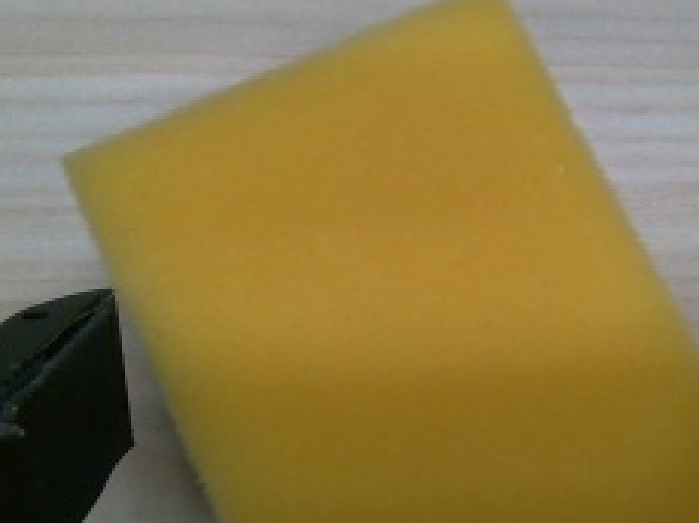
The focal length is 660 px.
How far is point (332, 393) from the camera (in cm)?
8.6
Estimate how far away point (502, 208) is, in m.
0.09
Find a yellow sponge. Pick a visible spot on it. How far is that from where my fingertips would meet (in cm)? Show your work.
Where the fingertips would meet: at (445, 323), depth ≈ 11.4 cm
Yellow sponge: at (475, 460), depth ≈ 8.5 cm
Forward = object depth − fingertip depth = 8.5 − 11.4 = -2.9 cm
Right of the fingertips ≈ 0.2 cm
Down from the fingertips ≈ 1.6 cm
Total distance = √(forward² + right² + down²) = √((-2.9)² + 0.2² + 1.6²) = 3.3 cm
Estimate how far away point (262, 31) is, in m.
0.13
